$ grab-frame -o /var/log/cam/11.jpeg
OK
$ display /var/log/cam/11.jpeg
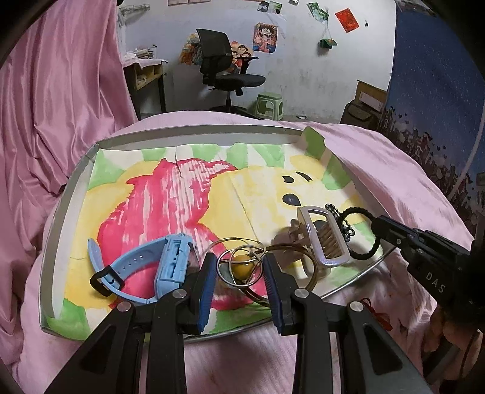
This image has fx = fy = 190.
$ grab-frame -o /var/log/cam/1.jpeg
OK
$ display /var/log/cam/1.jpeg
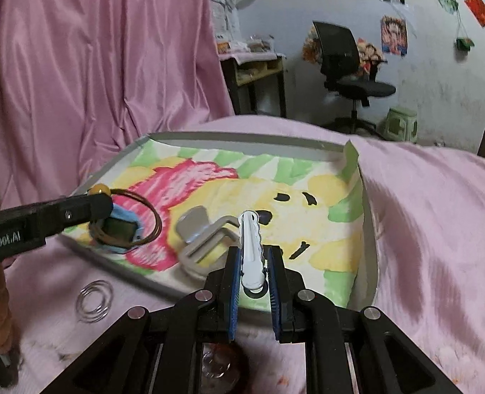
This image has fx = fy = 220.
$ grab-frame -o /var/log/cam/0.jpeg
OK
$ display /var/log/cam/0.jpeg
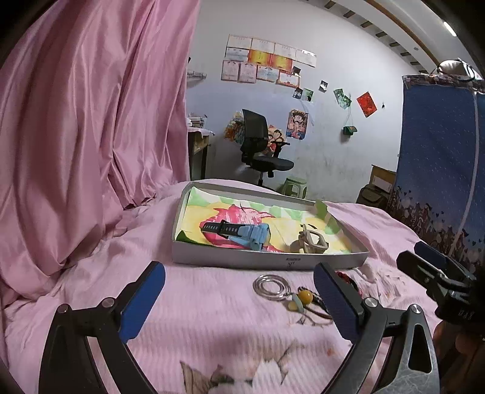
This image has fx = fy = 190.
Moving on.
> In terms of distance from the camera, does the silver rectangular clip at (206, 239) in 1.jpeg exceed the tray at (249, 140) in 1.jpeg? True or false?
False
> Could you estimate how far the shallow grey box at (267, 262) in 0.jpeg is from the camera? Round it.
9 in
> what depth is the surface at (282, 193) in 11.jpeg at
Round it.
8 in
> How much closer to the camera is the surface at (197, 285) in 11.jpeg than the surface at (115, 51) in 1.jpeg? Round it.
20 in
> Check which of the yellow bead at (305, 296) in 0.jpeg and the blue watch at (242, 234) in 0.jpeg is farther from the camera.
The blue watch
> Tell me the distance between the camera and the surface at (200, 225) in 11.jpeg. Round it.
7 in
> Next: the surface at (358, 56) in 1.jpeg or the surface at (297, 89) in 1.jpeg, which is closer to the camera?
The surface at (358, 56) in 1.jpeg
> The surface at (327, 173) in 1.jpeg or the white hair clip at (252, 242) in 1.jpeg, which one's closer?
The white hair clip at (252, 242) in 1.jpeg
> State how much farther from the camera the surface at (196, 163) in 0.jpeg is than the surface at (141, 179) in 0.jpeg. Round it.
56 in
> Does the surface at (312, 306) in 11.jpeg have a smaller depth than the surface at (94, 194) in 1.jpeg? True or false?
True
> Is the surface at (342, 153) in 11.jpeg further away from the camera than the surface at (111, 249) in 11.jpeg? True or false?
True
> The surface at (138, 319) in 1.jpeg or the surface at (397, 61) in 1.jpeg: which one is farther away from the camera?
The surface at (397, 61) in 1.jpeg
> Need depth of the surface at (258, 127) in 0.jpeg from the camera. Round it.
72 in
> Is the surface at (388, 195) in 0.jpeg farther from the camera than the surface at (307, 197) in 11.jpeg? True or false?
True
